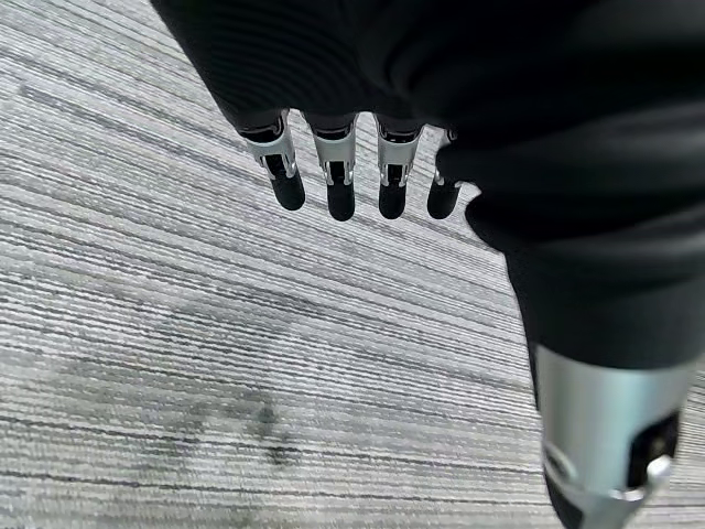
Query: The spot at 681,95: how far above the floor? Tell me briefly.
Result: It's 29.7 centimetres up.
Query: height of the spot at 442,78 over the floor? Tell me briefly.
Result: It's 27.8 centimetres up.
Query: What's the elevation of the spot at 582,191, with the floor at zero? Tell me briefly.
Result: It's 28.2 centimetres up.
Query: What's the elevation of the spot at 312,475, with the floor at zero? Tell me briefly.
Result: It's 0.0 centimetres up.
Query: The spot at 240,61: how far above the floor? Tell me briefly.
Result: Its height is 24.8 centimetres.
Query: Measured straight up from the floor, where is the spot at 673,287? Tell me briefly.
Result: It's 28.2 centimetres up.
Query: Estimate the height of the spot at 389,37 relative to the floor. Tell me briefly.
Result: It's 27.6 centimetres up.
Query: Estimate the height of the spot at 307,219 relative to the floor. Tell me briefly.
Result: Its height is 0.0 centimetres.
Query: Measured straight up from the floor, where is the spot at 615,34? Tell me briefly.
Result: Its height is 29.6 centimetres.
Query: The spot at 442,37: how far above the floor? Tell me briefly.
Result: It's 28.2 centimetres up.
